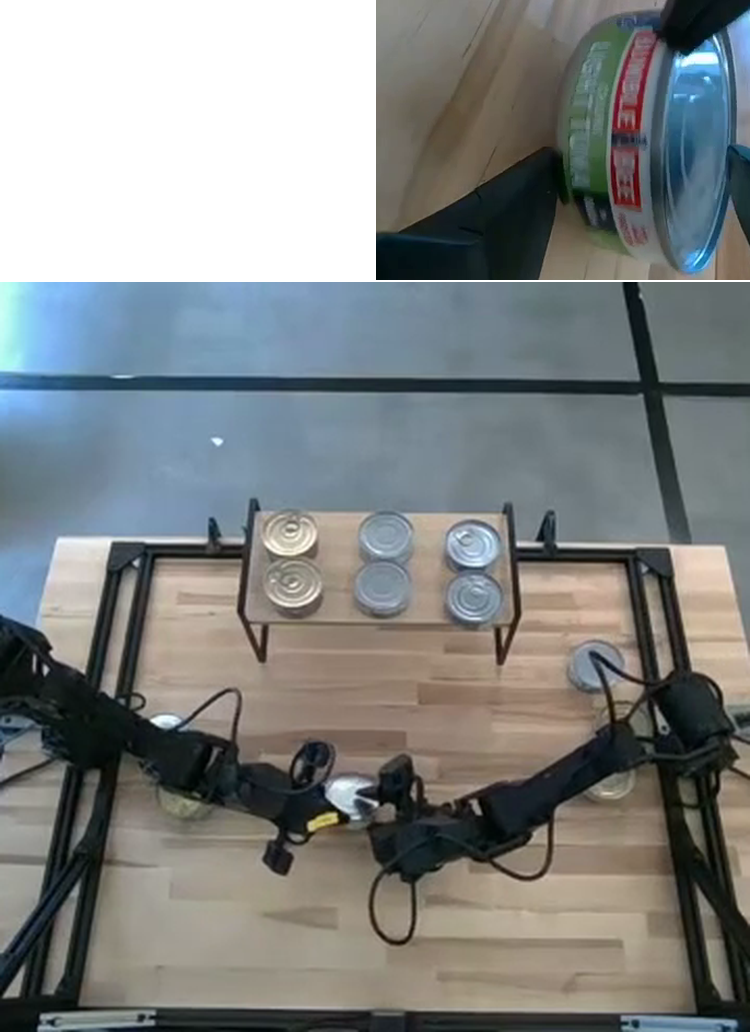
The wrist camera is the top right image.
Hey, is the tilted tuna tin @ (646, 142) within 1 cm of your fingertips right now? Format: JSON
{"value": false}

